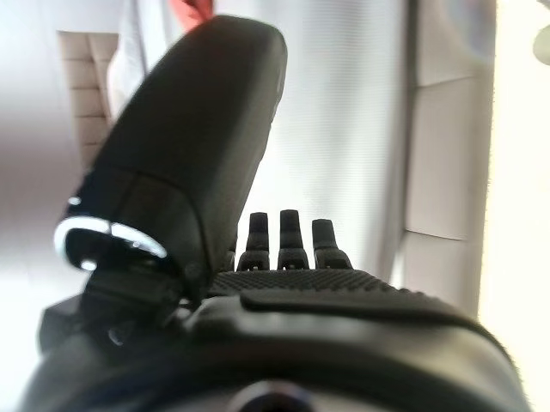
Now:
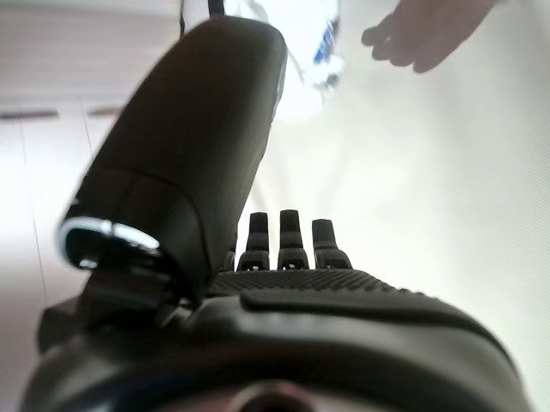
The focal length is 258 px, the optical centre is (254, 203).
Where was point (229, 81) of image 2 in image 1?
on the gripper
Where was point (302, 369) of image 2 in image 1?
on the gripper
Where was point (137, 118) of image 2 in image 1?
on the gripper
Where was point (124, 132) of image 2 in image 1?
on the gripper
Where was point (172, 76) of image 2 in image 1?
on the gripper
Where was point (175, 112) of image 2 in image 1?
on the gripper
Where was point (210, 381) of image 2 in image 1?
on the gripper
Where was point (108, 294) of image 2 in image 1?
on the gripper
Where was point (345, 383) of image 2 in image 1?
on the gripper
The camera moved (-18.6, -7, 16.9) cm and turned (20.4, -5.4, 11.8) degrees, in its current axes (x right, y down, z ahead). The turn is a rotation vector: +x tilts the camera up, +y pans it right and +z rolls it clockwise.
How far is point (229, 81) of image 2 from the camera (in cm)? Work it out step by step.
Match in image 1: it moves with the camera, so can't triangulate
Estimated depth ≈ 6.8 cm
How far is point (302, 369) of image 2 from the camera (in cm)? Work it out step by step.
Match in image 1: it moves with the camera, so can't triangulate
Estimated depth ≈ 4.5 cm
